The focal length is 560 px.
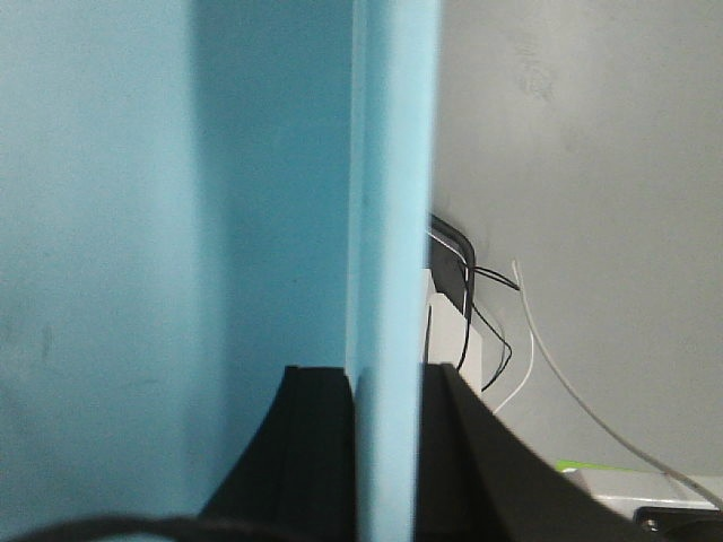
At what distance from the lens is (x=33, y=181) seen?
0.536ft

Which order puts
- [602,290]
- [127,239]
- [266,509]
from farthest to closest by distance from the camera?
[602,290] → [127,239] → [266,509]

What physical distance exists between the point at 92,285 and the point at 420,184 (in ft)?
0.397

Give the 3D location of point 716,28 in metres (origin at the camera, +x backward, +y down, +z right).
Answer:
(-0.788, -0.314, 0.500)

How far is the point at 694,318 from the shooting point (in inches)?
43.10

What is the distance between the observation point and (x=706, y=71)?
1.039 m

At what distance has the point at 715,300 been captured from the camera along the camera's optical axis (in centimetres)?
89.3

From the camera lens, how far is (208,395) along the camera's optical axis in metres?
0.198

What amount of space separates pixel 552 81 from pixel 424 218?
1007 millimetres

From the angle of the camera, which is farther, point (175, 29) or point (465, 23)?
point (465, 23)

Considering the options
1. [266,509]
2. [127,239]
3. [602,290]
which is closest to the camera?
[266,509]

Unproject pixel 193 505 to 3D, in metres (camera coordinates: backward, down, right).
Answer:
(-0.218, 0.099, -0.065)

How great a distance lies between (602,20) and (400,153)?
42.83 inches

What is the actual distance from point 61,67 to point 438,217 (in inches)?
40.77

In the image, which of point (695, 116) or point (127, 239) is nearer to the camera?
point (127, 239)

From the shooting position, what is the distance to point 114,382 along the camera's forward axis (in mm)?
170

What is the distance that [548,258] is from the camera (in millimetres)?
1013

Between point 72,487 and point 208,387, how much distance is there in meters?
0.055

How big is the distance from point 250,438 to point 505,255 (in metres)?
0.885

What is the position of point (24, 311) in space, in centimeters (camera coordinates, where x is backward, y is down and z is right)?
(-17.1, 1.8, -10.3)

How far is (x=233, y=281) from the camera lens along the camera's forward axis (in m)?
0.176

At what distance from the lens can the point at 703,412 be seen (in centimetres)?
120.8

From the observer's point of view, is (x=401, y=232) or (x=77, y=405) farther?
(x=77, y=405)
